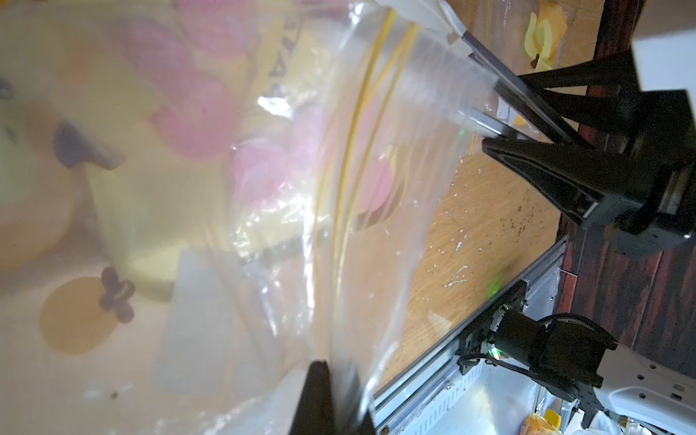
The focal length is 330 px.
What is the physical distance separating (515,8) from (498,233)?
0.277 metres

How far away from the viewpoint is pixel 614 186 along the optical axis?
0.177 metres

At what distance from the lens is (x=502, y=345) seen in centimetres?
51.3

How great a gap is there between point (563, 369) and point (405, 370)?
207 mm

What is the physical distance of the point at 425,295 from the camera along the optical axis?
1.295 ft

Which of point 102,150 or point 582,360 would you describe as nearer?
point 102,150

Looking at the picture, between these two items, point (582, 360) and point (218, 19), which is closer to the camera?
point (218, 19)

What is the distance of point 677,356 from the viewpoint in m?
0.660

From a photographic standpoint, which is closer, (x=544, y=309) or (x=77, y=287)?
(x=77, y=287)

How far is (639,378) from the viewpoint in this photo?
16.04 inches

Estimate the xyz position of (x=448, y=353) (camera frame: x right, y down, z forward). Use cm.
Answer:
(13.8, 17.5, 48.0)

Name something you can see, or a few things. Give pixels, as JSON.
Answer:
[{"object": "clear resealable bag", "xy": [302, 99]}]

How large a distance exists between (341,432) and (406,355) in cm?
35.2

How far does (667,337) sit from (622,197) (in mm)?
695

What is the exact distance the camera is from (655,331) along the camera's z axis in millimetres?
672

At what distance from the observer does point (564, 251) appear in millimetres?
729

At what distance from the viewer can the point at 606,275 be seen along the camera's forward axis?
698 millimetres

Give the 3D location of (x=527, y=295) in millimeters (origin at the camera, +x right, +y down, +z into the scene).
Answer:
(329, 132, 642)
